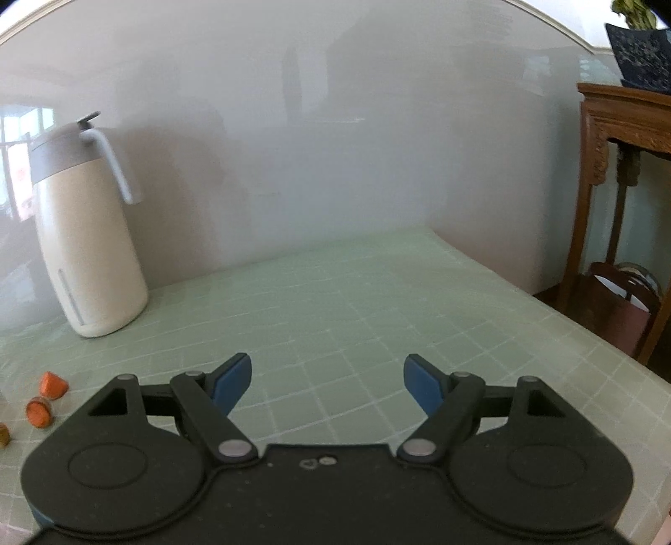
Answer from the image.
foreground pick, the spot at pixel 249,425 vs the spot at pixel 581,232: the spot at pixel 249,425
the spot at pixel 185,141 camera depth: 373 mm
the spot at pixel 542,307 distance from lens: 282 mm
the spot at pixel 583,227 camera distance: 507 mm
